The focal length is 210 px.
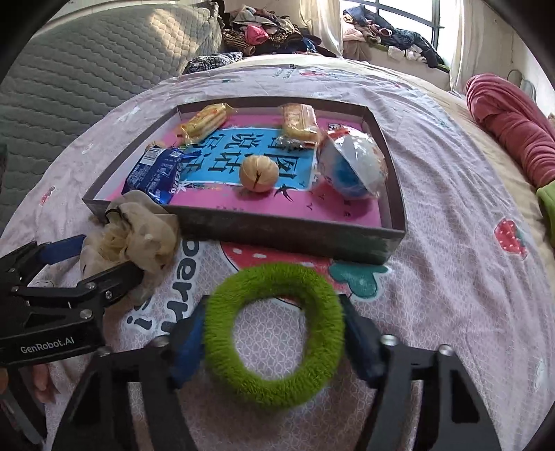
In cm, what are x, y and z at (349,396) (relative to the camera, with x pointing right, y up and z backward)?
(3.7, -7.7, -8.2)

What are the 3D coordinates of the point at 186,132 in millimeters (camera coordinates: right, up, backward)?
(-113, 139, -225)

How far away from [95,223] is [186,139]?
150 millimetres

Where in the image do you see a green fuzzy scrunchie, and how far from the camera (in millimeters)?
(270, 385), 79 millimeters

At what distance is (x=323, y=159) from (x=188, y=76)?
2.532 feet

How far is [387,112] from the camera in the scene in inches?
10.90

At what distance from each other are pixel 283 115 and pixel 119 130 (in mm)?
386

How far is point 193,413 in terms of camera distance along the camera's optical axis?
0.258 feet

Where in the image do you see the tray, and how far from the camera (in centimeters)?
[277, 232], 13.2 centimeters

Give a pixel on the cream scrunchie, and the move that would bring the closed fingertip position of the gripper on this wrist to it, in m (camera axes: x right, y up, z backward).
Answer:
[138, 229], offset (-0.084, 0.045, 0.019)

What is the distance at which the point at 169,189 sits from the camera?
0.180m

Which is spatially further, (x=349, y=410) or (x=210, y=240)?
(x=210, y=240)

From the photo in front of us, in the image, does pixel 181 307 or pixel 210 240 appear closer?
pixel 181 307

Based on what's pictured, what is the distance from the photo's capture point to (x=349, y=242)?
0.125m

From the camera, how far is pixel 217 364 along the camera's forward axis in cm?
8.4

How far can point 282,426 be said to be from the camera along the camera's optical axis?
7.4 centimetres

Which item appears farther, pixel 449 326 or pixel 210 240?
pixel 210 240

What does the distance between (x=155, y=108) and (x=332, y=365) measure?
559 mm

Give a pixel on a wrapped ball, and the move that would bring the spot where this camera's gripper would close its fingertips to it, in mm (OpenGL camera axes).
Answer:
[350, 166], offset (49, 87, -2)

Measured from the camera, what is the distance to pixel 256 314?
117mm

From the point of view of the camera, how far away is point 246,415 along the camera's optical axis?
3.09 inches
